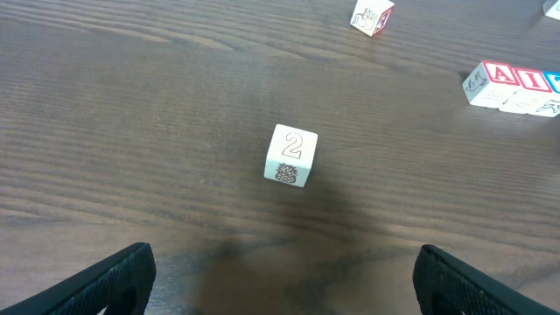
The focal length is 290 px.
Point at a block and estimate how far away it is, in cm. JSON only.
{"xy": [290, 154], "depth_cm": 18.7}
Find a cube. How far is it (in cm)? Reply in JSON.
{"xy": [491, 84], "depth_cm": 25.6}
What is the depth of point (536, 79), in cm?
26.3
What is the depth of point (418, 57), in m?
0.31
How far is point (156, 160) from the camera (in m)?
0.21
